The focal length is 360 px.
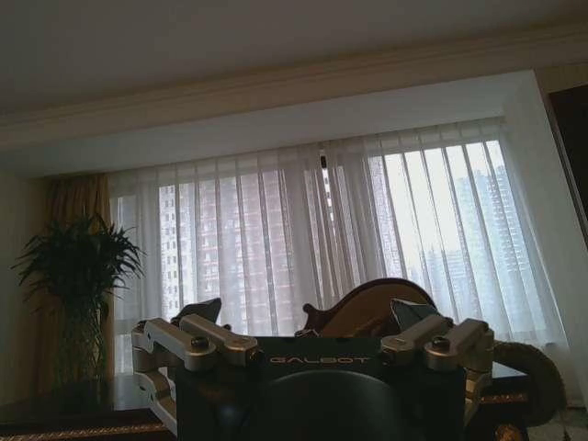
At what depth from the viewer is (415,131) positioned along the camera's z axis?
3.161m

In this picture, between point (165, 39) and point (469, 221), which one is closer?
point (165, 39)

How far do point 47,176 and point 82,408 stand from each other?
2.985 m

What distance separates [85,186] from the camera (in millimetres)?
3167

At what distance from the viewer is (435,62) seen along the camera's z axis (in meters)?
2.266

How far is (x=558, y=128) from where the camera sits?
2003mm

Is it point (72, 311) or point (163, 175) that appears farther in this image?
point (163, 175)

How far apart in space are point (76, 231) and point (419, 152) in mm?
2741

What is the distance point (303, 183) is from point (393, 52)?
4.147 feet

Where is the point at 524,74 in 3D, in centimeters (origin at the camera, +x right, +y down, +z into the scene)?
(148.3, -93.9, 225.0)

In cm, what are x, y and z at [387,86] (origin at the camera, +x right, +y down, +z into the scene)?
(62.0, -86.9, 228.0)

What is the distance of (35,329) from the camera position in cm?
289.0

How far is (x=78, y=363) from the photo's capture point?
2.357 meters

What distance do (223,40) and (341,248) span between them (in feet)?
5.813

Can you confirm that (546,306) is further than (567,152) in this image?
Yes

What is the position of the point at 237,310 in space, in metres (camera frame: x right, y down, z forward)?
(-0.431, 0.724, 2.951)

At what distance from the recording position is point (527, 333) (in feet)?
8.866

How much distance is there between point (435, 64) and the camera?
7.431 feet

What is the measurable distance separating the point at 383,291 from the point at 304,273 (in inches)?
33.52

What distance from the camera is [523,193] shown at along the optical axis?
114.69 inches

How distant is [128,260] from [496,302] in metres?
2.913
